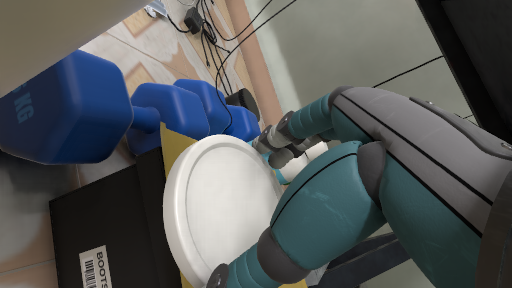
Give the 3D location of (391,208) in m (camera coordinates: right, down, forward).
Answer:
(0.030, 0.014, 0.066)

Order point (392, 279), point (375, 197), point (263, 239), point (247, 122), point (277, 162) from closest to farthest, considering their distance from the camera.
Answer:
point (375, 197), point (263, 239), point (277, 162), point (247, 122), point (392, 279)

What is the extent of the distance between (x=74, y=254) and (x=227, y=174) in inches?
11.31

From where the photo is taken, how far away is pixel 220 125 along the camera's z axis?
644 millimetres

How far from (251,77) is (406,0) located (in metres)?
0.752

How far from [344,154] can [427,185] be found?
2.3cm

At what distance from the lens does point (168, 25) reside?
85.4 centimetres

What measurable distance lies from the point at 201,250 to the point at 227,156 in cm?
5.2

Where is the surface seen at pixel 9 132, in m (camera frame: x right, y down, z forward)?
(-0.264, -0.012, 0.319)

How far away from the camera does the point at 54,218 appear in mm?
358

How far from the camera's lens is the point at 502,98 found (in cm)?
69.7

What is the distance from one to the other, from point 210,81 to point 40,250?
2.424 feet

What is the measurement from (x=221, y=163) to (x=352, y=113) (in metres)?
0.079

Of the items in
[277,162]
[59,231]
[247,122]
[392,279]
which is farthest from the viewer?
[392,279]

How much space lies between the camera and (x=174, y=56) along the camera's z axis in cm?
81.8

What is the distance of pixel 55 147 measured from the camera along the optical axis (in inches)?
12.07

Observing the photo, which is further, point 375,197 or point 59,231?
point 59,231

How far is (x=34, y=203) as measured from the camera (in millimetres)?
350

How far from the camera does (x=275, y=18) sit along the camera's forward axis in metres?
1.483

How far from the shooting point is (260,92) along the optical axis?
1454 mm

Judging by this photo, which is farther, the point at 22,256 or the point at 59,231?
the point at 59,231

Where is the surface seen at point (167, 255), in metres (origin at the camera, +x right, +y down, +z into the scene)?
(-0.085, 0.107, 0.286)

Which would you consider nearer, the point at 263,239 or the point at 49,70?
the point at 263,239
